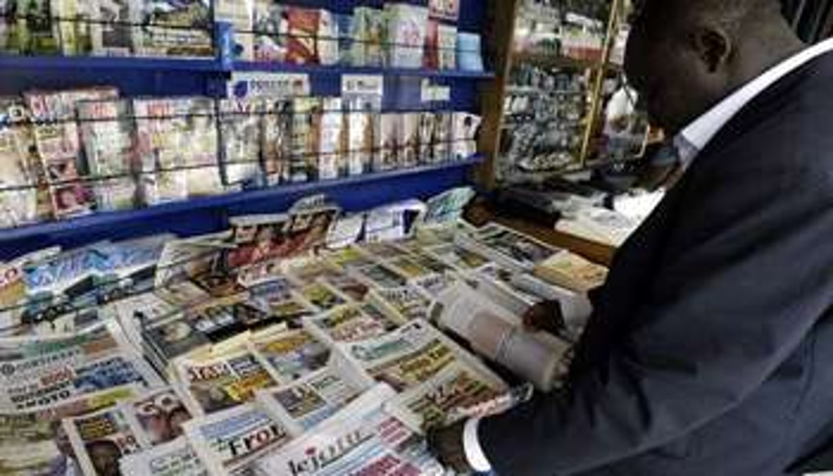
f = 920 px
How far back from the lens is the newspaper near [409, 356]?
~182.5 centimeters

